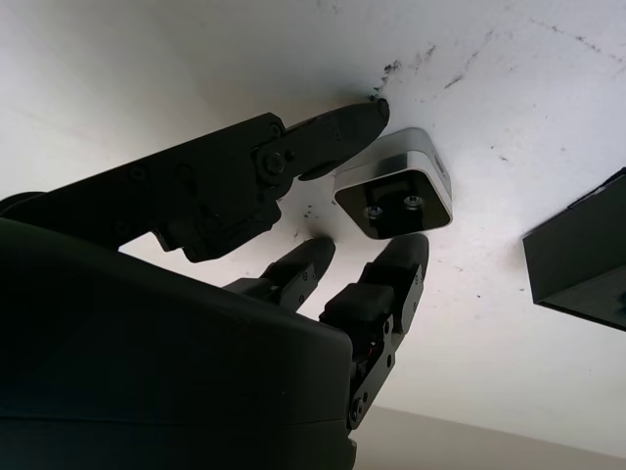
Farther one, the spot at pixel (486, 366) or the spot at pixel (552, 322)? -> The spot at pixel (486, 366)
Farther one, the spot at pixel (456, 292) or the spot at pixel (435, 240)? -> The spot at pixel (456, 292)
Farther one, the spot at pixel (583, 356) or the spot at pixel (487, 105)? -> The spot at pixel (583, 356)
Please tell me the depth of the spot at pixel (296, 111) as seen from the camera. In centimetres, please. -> ~15 cm
